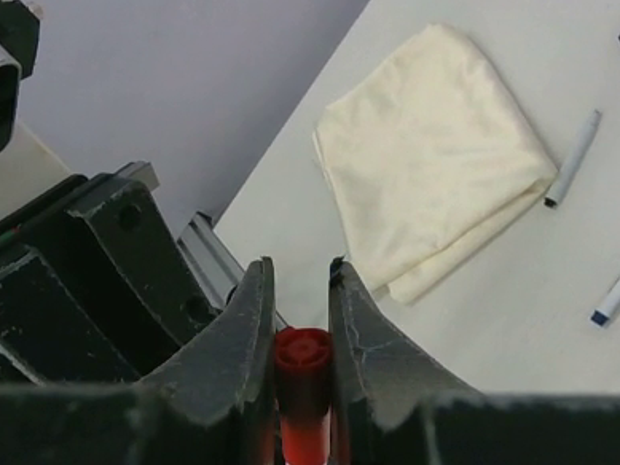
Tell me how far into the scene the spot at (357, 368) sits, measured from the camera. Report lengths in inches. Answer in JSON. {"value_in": 3.4}
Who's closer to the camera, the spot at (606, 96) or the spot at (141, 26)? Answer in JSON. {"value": "spot at (606, 96)"}
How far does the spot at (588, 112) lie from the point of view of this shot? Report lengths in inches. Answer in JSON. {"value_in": 18.8}
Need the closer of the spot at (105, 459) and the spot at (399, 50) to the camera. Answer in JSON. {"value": "spot at (105, 459)"}
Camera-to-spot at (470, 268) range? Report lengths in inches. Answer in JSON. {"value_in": 19.7}
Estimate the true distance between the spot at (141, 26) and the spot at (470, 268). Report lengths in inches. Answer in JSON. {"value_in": 18.0}
